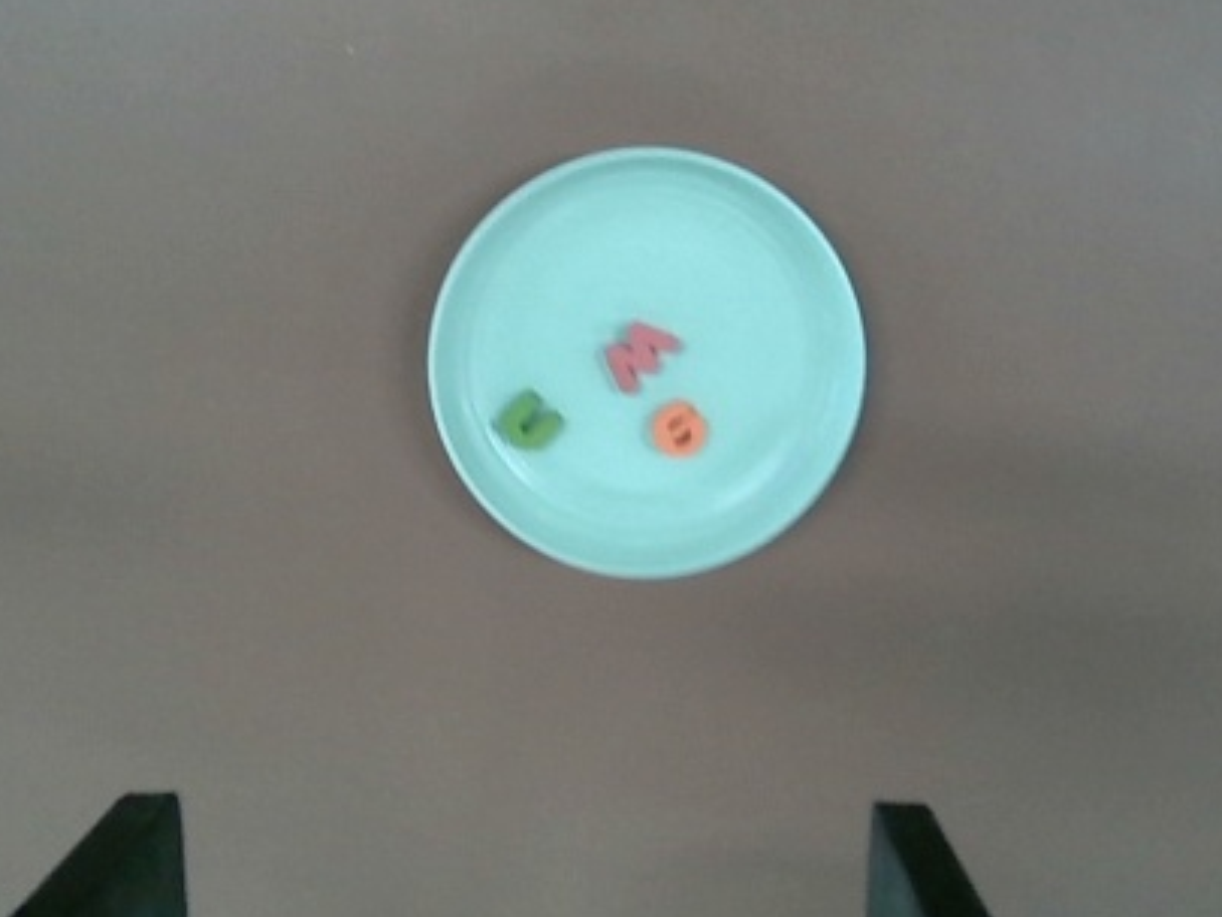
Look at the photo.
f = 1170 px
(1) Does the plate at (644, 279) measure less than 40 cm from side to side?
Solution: yes
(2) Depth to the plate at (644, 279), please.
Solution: Its depth is about 54.2 cm.
